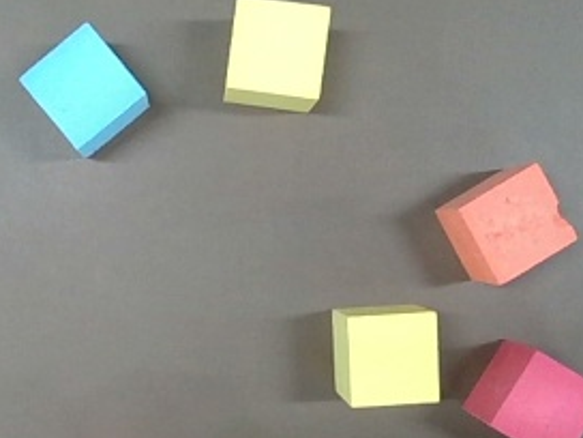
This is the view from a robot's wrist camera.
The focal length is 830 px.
Input: If a line-scan sensor read this frame column by column starting from the right edge, which would it capture first, the yellow block seen at (x=386, y=357) or the pink block seen at (x=530, y=396)?
Output: The pink block.
Input: To push the pink block seen at (x=530, y=396) away from the yellow block seen at (x=386, y=357), should I put my hand on the left or right side of the pink block seen at (x=530, y=396), as seen from the camera?
Output: Left.
Input: Which side of the photo, bottom or top, should a crop start from so that the pink block seen at (x=530, y=396) disappears before the orange block seen at (x=506, y=224)?
Output: Bottom.
